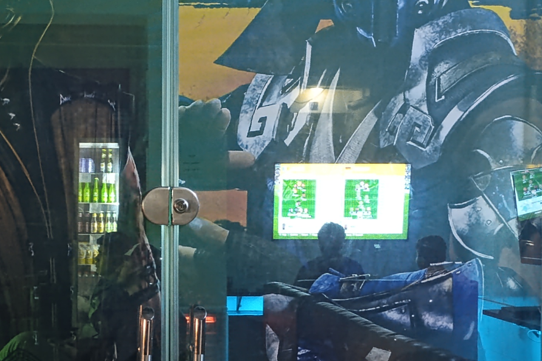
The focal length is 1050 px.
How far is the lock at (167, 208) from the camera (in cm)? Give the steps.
Edges: (141, 206), (200, 206)
Actual span ≈ 14.9 cm
Span in pixels = 200 - 141 = 59 px
Distance = focal length × actual span / span in pixels = 1050 × 14.9 / 59 = 265.2 cm
